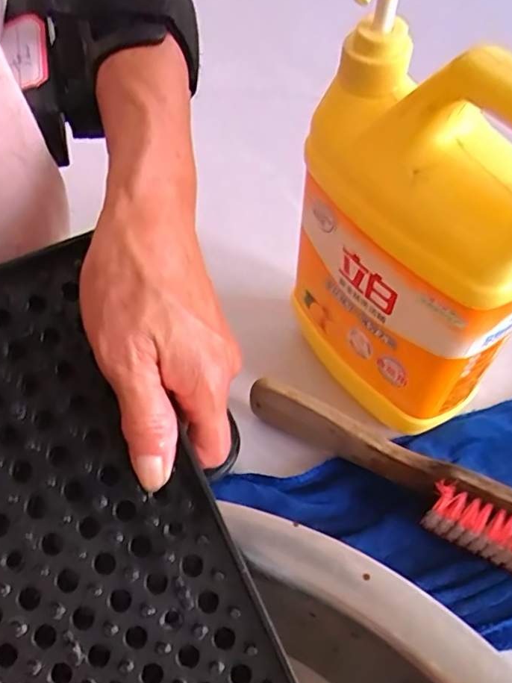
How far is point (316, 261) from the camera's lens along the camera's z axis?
14.01 inches

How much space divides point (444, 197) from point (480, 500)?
17.4cm

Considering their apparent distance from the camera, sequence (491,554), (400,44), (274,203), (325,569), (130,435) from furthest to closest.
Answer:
1. (274,203)
2. (491,554)
3. (400,44)
4. (325,569)
5. (130,435)

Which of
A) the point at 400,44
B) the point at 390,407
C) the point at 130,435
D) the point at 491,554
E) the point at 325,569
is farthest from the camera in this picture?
the point at 390,407

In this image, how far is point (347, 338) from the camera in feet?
1.177

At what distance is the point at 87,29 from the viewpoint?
0.232 m

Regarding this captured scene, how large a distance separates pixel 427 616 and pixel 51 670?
0.505ft

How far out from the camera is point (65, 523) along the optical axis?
0.209m

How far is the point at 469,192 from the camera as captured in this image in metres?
0.251

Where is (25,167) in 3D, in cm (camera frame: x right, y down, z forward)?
(-9.7, -7.1, 23.7)

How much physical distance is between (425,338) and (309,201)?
108mm

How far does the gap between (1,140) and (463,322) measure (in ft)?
0.726

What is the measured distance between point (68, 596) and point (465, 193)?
0.783 feet

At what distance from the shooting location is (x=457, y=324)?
0.915 feet

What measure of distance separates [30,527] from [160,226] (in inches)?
5.13

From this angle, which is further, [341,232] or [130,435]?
[341,232]

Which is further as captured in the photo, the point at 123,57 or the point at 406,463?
the point at 406,463

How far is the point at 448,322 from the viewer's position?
282mm

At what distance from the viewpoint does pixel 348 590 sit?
0.224 m

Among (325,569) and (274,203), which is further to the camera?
(274,203)

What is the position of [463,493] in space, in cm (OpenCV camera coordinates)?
(12.2, 9.1, 31.4)

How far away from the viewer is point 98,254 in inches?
8.11

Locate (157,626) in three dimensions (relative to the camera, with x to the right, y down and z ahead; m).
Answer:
(-0.040, 0.116, 0.202)
